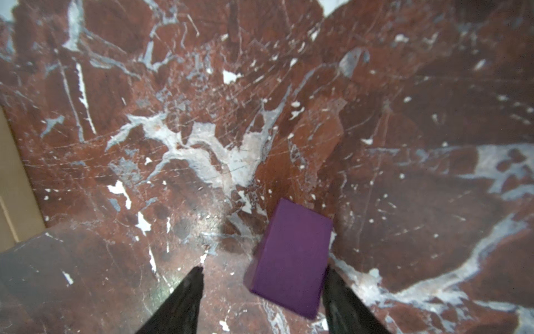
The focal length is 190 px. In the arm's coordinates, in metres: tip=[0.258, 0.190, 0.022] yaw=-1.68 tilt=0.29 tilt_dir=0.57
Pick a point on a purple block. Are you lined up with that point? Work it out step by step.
Purple block: at (284, 276)
Going straight down, the gripper lands at: (258, 270)
Gap right in the picture ≈ 0.013 m
Gap up in the picture ≈ 0.010 m (measured parallel to the ground, though from here the point appears below the landing spot)
Picture right, in the arm's axes = (cos(yaw), sin(yaw)) = (cos(-1.68), sin(-1.68)) = (-0.109, -0.994)
Picture up, in the arm's axes = (-sin(yaw), cos(yaw)) = (0.994, -0.109)
Move = gap right · picture right + gap up · picture up = 0.013 · (-0.109, -0.994) + 0.010 · (0.994, -0.109) = (0.009, -0.014) m
New position = tip + move = (0.258, 0.190) + (0.009, -0.014) = (0.267, 0.176) m
Distance to move = √(0.009² + (-0.014)²) = 0.017 m
Lined up (within 0.02 m)? 0.017 < 0.02, so yes
